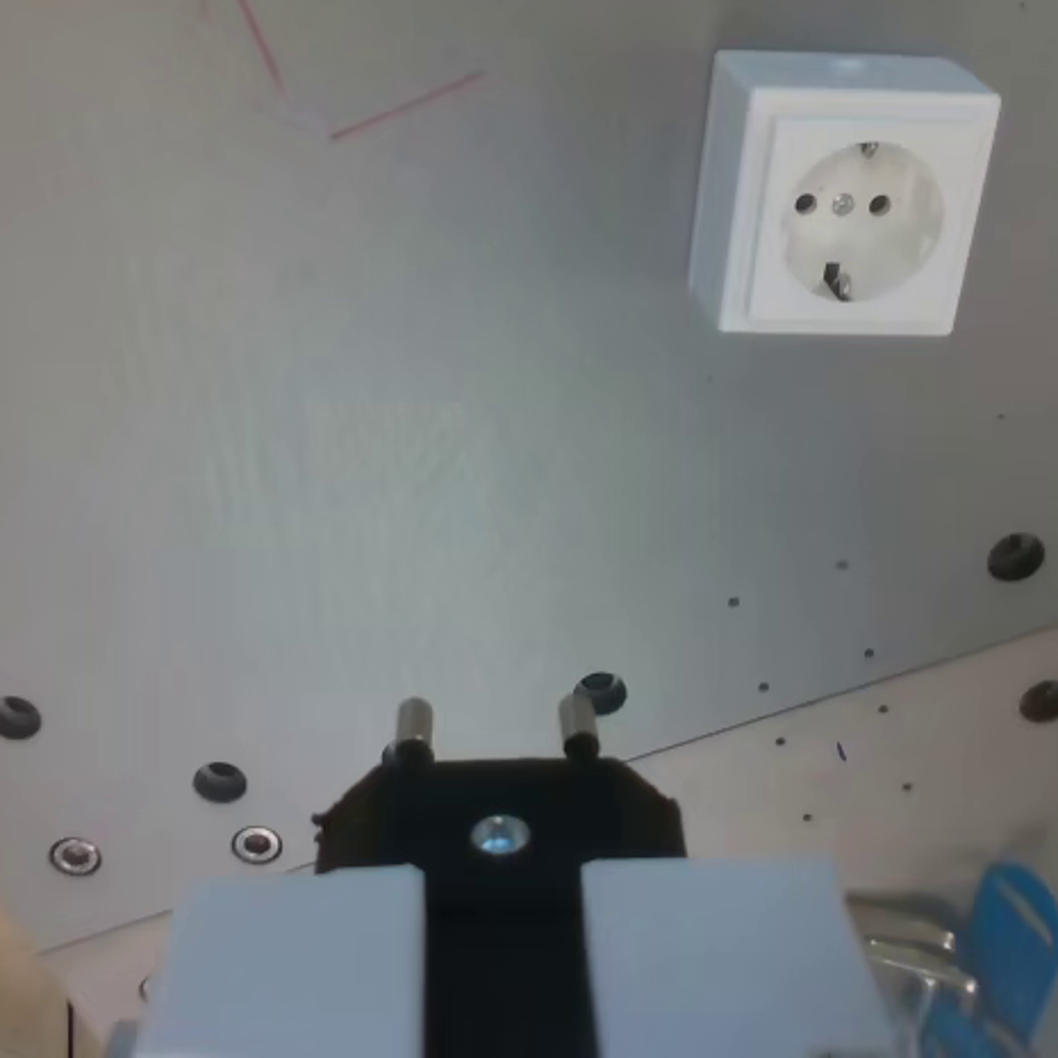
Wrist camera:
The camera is 38.3 cm above the table.
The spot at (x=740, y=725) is 0.0 cm above the table.
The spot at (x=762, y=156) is 4.8 cm above the table.
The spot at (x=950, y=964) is 2.0 cm above the table.
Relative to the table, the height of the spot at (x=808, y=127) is 5.1 cm.
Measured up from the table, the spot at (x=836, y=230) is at 3.4 cm.
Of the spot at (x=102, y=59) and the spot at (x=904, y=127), the spot at (x=102, y=59) is lower.
